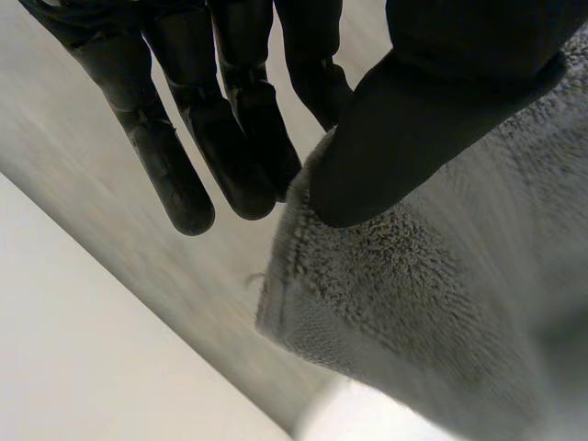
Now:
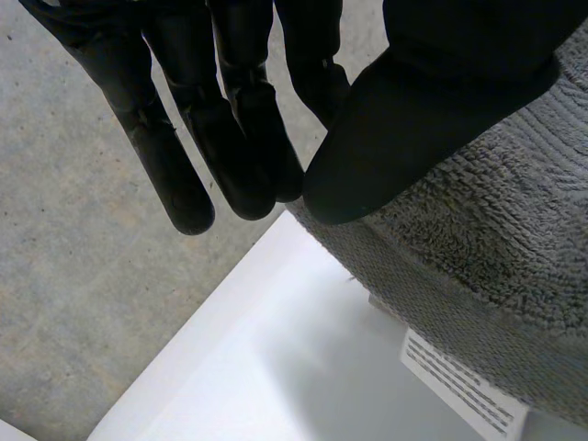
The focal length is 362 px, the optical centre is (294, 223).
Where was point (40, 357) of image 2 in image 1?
[276, 372]
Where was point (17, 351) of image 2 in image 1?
[264, 367]
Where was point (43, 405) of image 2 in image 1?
[277, 403]
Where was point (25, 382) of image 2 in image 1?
[267, 387]
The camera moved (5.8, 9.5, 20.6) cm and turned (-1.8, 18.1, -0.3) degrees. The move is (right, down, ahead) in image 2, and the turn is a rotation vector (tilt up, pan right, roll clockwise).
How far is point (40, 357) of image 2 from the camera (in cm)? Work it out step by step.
In image 1: (276, 372)
Lens distortion: small
With the camera's turn undone = (276, 372) rotated by (1.8, -18.1, 0.3) degrees = (156, 368)
Shift in x = 156 - 40 = 116 px
Pixels from centre = 156 - 294 = -138 px
Depth = (focal length * move right - pixels from centre * move ahead) / shift = (362 * 5.8 - (-138) * 20.6) / 116 = (2099.6 - (-2842.8)) / 116 = 4942.4 / 116 = 42.6 cm
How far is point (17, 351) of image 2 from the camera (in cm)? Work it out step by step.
In image 1: (264, 367)
Lens distortion: small
With the camera's turn undone = (264, 367) rotated by (1.8, -18.1, 0.3) degrees = (142, 364)
Shift in x = 142 - 17 = 125 px
Pixels from centre = 142 - 294 = -152 px
Depth = (focal length * move right - pixels from centre * move ahead) / shift = (362 * 5.8 - (-152) * 20.6) / 125 = (2099.6 - (-3131.2)) / 125 = 5230.8 / 125 = 41.8 cm
